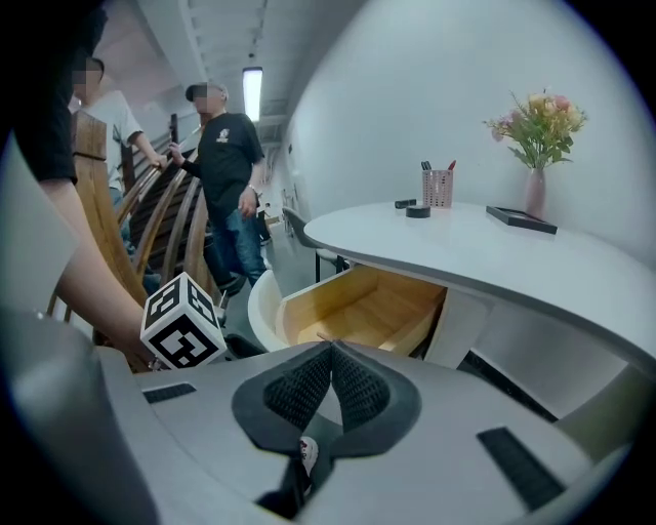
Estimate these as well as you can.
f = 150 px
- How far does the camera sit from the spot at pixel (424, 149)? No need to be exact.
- The depth is 0.54 m.
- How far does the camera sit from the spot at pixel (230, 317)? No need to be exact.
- The depth is 1.32 m.
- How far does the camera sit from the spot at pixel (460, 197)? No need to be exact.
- The depth is 0.48 m.
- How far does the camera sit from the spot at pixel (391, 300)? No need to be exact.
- The depth is 0.40 m.
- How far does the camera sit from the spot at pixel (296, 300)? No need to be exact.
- The depth is 0.33 m.
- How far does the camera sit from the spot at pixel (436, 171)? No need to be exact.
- The depth is 0.32 m.
